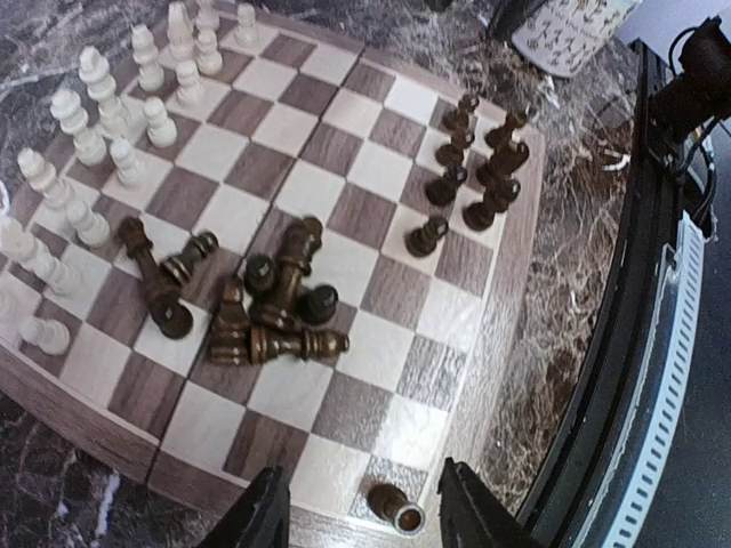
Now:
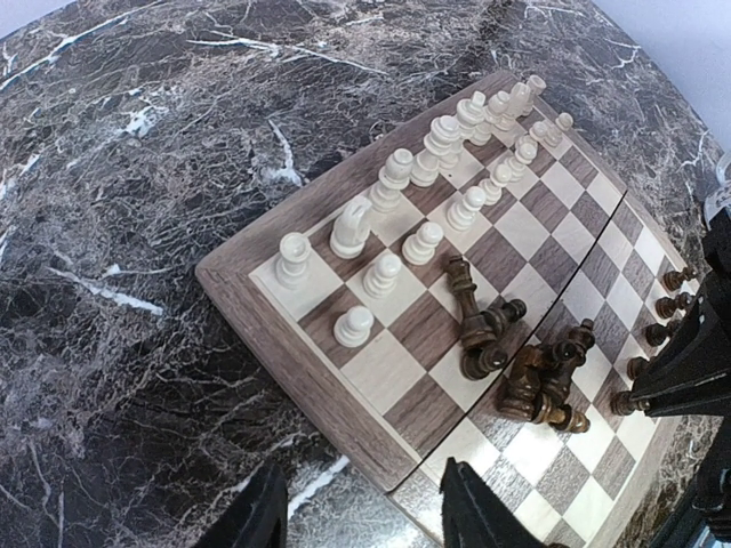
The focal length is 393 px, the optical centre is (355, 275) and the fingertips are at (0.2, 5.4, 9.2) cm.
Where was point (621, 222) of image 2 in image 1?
[359, 84]
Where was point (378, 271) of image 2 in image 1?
[40, 275]
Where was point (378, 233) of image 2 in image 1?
[60, 232]
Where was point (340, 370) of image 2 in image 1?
[60, 378]
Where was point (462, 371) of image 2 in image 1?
[166, 335]
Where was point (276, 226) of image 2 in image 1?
out of view
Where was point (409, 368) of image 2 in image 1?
[114, 352]
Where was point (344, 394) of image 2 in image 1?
[69, 400]
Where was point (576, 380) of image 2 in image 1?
[336, 287]
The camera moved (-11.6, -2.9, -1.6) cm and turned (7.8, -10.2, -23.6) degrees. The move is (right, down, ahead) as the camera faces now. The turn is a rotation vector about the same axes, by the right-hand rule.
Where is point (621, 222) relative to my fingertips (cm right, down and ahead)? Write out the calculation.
Same point in image 1: (359, 84)
Lens distortion: too large to triangulate
Depth ~ 24.5 cm
Right of the camera ~ 19.9 cm
Down from the camera ~ -4.0 cm
Offset = (right, down, depth) - fingertips = (19.9, -4.0, 24.5) - (0.2, 5.4, 9.2) = (19.7, -9.4, 15.3) cm
Is that point where the fingertips would close? no
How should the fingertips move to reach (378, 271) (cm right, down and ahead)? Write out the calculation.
Same point in image 1: (40, 275)
Lens distortion: too large to triangulate
Depth ~ 17.5 cm
Right of the camera = (x - centre x) * depth / focal length = (378 - 355) * 17.5 / 393 = 1.0 cm
Down from the camera = (y - centre y) * depth / focal length = (271 - 275) * 17.5 / 393 = -0.2 cm
Offset = (right, down, depth) - fingertips = (1.0, -0.2, 17.5) - (0.2, 5.4, 9.2) = (0.8, -5.6, 8.3) cm
Is that point where the fingertips would close? no
